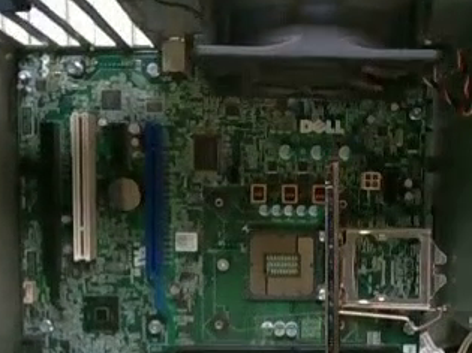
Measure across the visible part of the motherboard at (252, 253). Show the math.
Actual span ≈ 24.7 cm
Endpoints: (21, 251), (434, 255)
Span in the image = √((434 - 21)² + (255 - 251)²) = 413 px
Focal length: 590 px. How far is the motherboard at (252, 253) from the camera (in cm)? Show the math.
Depth = focal length × actual span / span in the image = 590 × 24.7 / 413 = 35.3 cm
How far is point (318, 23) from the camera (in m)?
0.215
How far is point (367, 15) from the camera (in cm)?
21.6
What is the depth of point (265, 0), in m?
0.209
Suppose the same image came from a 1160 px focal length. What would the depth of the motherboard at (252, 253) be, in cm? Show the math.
Depth = focal length × actual span / span in the image = 1160 × 24.7 / 413 = 69.4 cm
